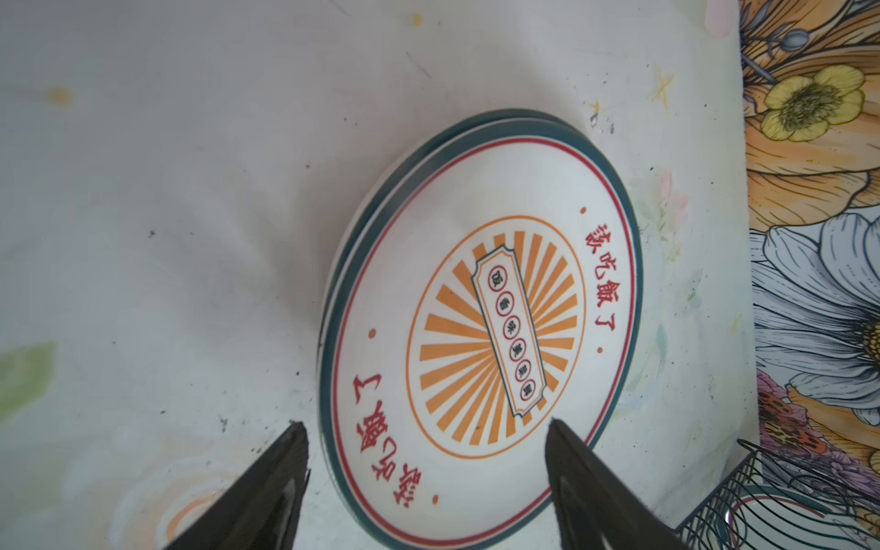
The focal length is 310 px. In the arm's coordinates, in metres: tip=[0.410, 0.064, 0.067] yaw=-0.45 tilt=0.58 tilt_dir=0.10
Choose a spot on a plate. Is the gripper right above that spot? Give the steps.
Plate: at (481, 325)
Going straight down, the gripper lands at: (389, 395)
Offset right in the image ~ 0.046 m
Offset up in the image ~ 0.018 m
Image right, in the arm's axes = (cos(yaw), sin(yaw)) = (cos(-0.45), sin(-0.45)) = (0.900, -0.435)
Image up, in the arm's axes = (-sin(yaw), cos(yaw)) = (0.435, 0.900)
Move = offset right * image right + offset up * image up = 0.046 * (0.900, -0.435) + 0.018 * (0.435, 0.900) = (0.049, -0.004) m
Target = tip + move = (0.410, 0.064) + (0.049, -0.004) = (0.459, 0.060) m
Distance to move = sqrt(0.049**2 + (-0.004)**2) = 0.049 m
Lined up (within 0.02 m)? 0.049 >= 0.02, so no
